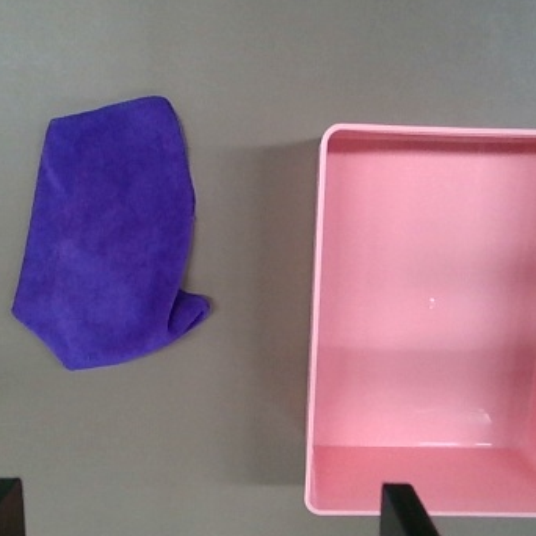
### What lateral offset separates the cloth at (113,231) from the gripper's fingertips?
10.8 cm to the left

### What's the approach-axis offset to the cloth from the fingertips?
~40.0 cm

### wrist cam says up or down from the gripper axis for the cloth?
Up

